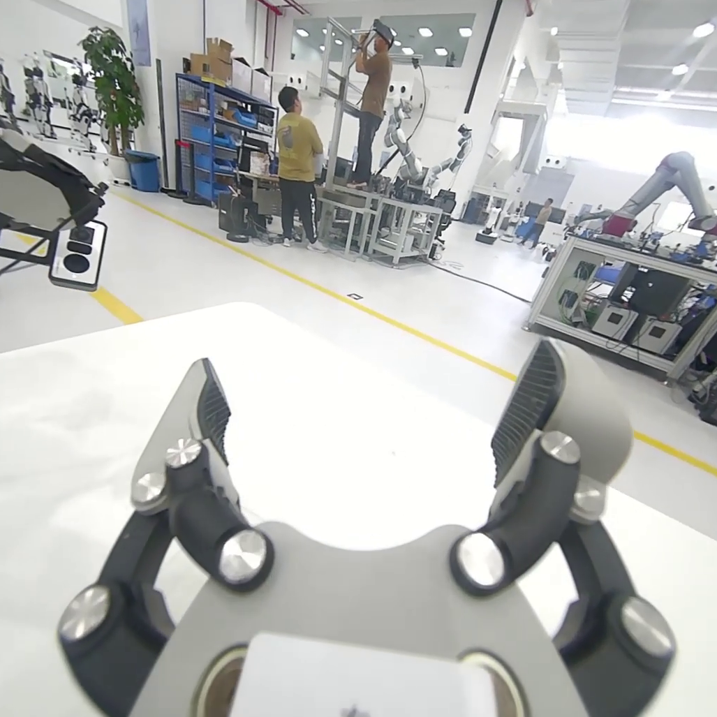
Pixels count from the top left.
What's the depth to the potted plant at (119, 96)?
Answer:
Roughly 4079 mm from the viewpoint.
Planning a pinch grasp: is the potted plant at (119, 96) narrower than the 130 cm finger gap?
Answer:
Yes.
